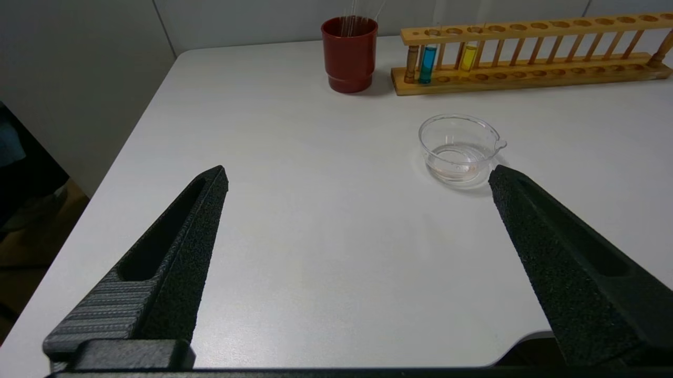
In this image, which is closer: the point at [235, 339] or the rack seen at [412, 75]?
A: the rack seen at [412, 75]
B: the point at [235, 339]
B
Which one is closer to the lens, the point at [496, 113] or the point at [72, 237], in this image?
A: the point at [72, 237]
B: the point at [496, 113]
A
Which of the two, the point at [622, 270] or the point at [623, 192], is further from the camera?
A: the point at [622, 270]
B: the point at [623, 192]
B
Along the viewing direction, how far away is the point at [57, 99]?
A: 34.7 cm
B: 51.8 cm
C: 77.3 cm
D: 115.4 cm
C
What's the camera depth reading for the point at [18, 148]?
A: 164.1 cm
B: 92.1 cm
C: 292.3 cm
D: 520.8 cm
B
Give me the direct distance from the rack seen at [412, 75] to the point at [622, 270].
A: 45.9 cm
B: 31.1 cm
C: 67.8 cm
A
